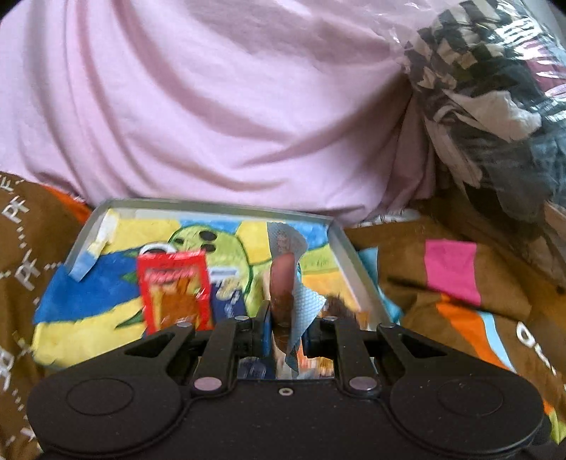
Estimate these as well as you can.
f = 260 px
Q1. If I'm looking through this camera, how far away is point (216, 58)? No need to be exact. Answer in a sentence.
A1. Point (216, 58) is at a depth of 12 inches.

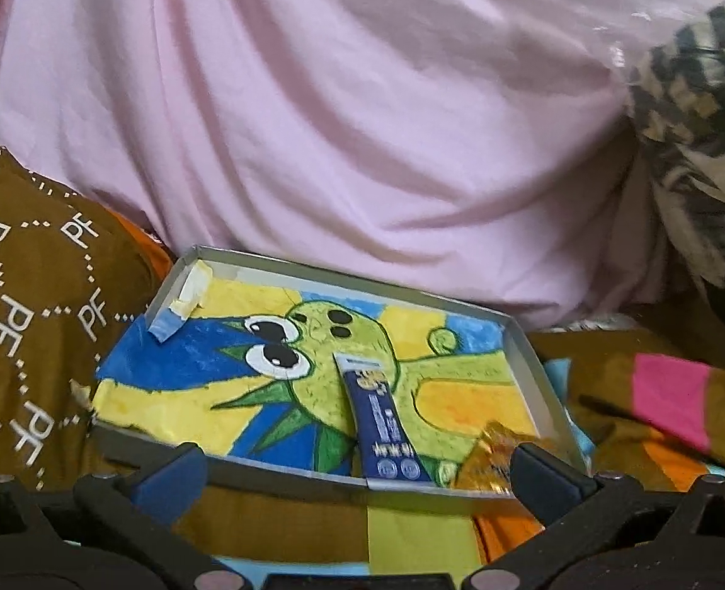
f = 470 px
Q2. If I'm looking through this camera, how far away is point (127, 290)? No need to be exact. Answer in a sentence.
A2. Point (127, 290) is at a depth of 13 inches.

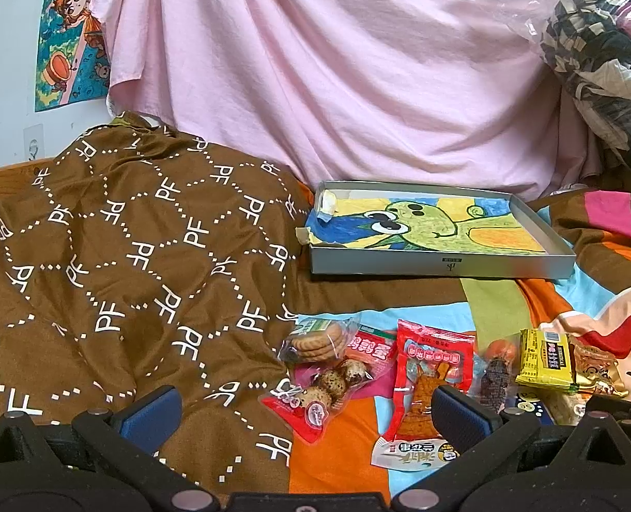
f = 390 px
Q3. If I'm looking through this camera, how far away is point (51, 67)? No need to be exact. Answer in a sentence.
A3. Point (51, 67) is at a depth of 25 inches.

